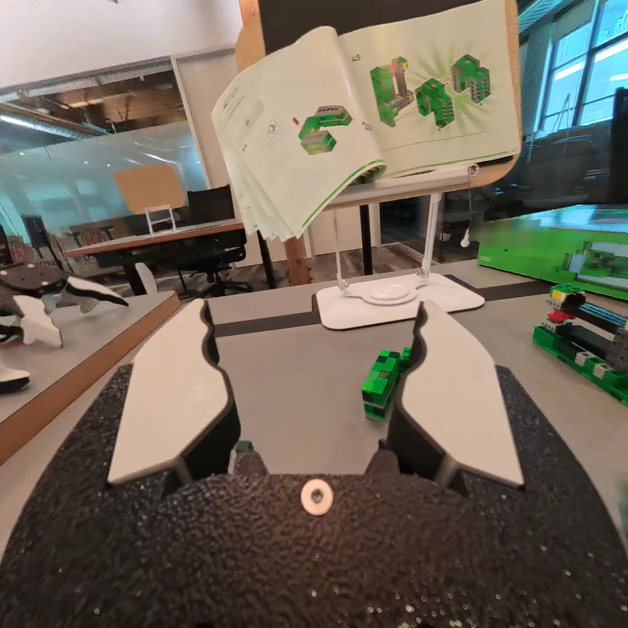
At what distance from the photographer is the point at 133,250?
170.4 centimetres

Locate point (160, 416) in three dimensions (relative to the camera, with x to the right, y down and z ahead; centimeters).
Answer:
(-4.0, 2.6, 6.8)

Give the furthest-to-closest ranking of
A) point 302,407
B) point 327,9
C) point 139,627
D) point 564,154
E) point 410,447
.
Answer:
point 564,154, point 327,9, point 302,407, point 410,447, point 139,627

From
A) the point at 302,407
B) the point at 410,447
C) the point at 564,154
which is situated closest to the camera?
the point at 410,447

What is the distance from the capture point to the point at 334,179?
0.271 meters

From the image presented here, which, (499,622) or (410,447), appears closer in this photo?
(499,622)

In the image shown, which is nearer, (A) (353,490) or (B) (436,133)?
(A) (353,490)

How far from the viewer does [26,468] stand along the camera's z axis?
8.57 inches

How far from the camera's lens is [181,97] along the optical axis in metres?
3.035

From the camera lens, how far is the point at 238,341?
1.198ft

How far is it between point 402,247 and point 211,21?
3235mm

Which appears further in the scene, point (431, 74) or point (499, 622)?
point (431, 74)

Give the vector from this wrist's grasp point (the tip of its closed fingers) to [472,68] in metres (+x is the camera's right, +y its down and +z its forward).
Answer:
(0.191, -0.286, 0.173)

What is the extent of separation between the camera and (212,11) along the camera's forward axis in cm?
273.2

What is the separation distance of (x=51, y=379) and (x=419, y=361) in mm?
376

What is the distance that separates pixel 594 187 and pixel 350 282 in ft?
11.643

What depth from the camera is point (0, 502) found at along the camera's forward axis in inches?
7.59

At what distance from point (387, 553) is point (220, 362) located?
0.307m

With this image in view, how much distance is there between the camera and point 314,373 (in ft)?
0.902

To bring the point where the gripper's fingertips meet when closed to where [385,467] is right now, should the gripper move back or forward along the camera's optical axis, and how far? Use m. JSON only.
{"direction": "back", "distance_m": 0.087}

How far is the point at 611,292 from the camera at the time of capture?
1.040 feet

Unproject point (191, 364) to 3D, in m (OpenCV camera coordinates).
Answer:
(-0.039, 0.016, 0.084)

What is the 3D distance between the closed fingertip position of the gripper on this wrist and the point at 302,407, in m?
0.129

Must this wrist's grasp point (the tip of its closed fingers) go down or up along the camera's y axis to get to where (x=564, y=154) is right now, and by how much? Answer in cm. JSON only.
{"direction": "up", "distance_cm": 169.5}

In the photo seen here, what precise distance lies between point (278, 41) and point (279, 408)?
0.420m

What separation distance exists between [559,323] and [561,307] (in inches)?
0.79

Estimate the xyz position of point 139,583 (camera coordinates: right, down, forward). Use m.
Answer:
(-0.026, 0.041, 0.040)
